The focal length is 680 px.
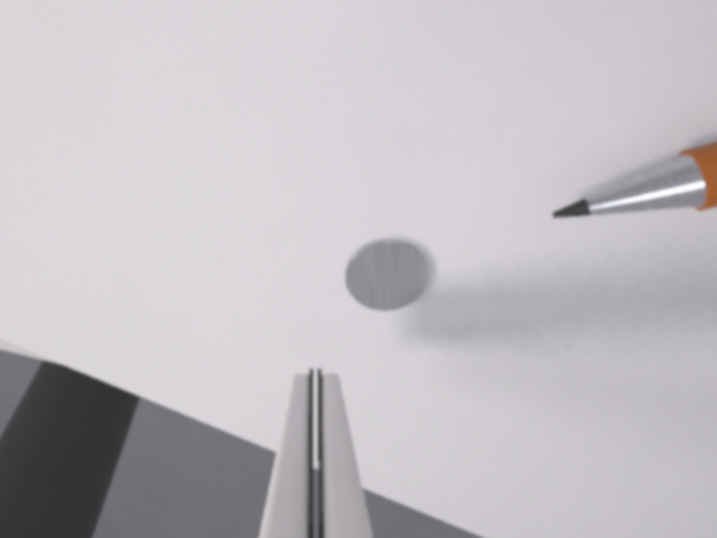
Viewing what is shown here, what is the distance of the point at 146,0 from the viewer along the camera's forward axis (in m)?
0.13

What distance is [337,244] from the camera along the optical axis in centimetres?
16.8

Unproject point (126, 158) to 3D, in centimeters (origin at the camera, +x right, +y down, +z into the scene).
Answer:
(-5.4, -2.6, 15.3)

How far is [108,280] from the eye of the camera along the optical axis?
17.1 cm

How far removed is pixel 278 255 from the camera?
0.554ft

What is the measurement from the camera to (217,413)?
19.7 cm

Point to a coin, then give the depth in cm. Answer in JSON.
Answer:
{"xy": [386, 275], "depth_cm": 17.1}

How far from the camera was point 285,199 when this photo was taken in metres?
0.16

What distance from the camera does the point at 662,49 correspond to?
0.14m

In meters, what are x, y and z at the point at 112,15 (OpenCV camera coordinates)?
(-0.051, -0.053, 0.135)

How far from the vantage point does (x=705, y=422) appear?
206 millimetres
